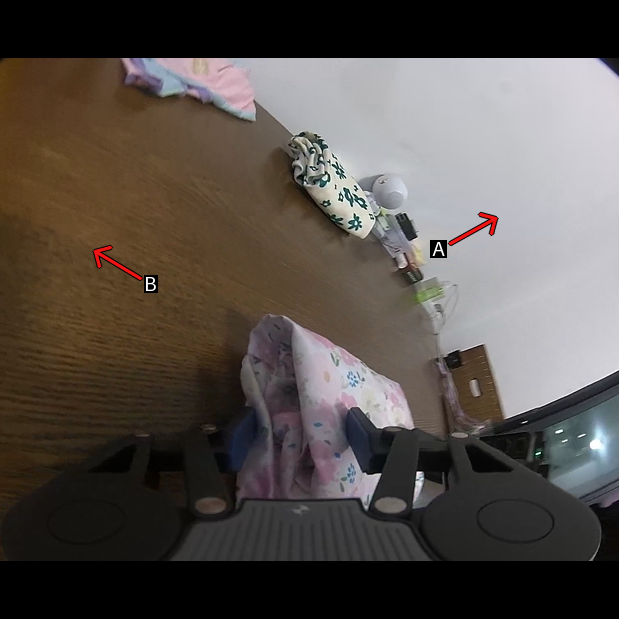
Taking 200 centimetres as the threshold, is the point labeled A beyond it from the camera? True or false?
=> false
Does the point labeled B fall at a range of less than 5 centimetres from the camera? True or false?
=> false
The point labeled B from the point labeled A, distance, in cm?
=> 105.3 centimetres
